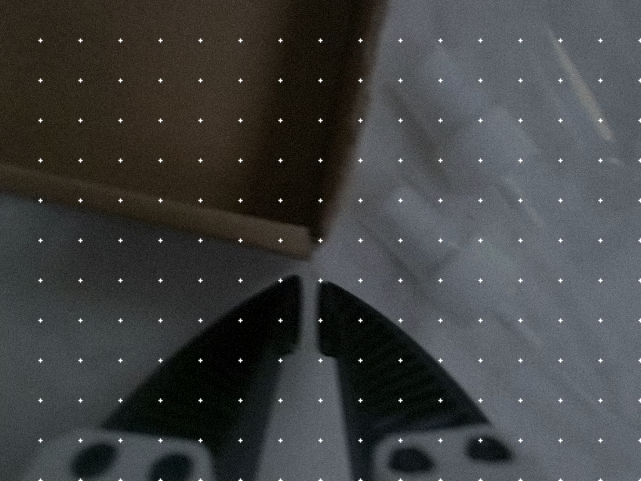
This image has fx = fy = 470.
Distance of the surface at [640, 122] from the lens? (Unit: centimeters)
Estimated at 17.2 cm.
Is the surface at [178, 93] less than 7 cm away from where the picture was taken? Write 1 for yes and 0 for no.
0
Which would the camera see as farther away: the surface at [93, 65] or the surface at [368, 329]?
It's the surface at [93, 65].
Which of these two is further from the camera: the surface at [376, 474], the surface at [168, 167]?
Farther: the surface at [168, 167]
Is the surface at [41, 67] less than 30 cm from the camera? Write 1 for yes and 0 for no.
1
